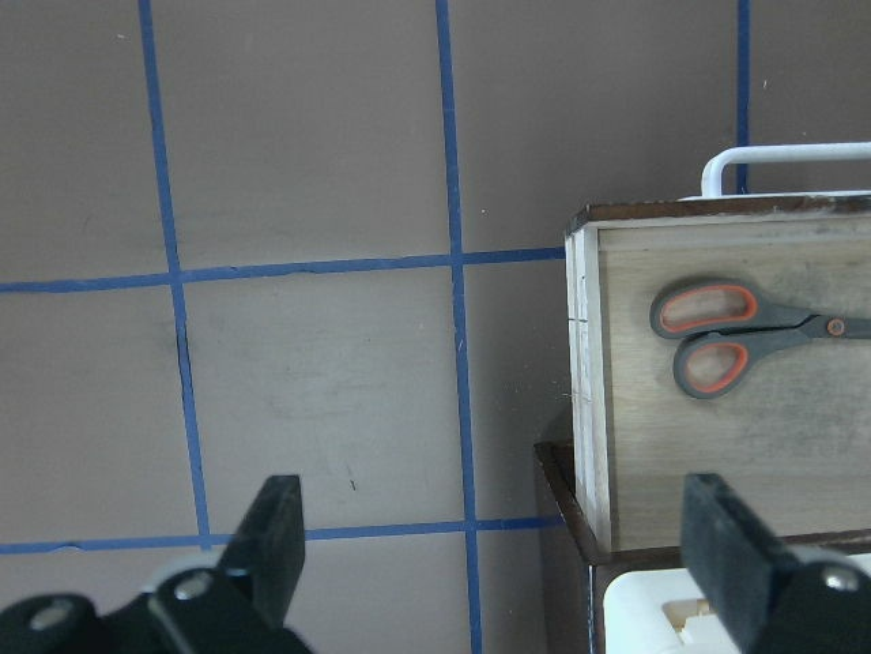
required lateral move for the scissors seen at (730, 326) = Right
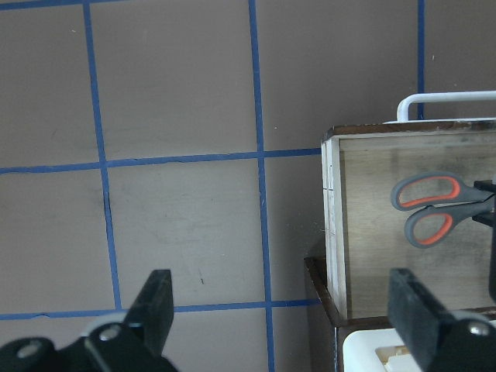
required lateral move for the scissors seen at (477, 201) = Right
